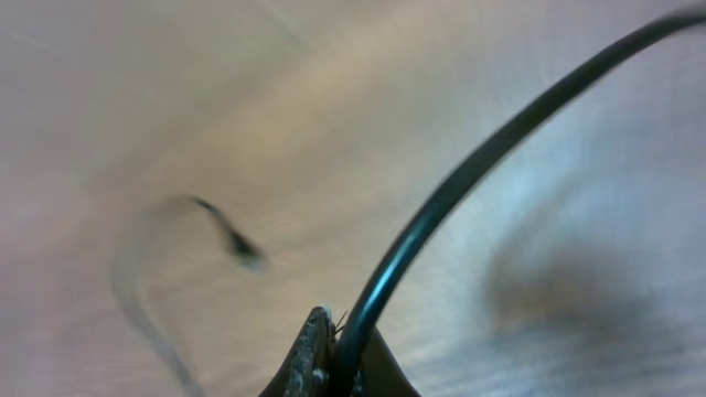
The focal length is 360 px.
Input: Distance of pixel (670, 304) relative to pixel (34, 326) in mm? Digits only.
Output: 706
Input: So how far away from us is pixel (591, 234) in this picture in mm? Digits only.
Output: 198
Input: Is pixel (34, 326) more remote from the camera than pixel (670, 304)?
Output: Yes
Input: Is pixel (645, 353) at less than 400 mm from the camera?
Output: Yes
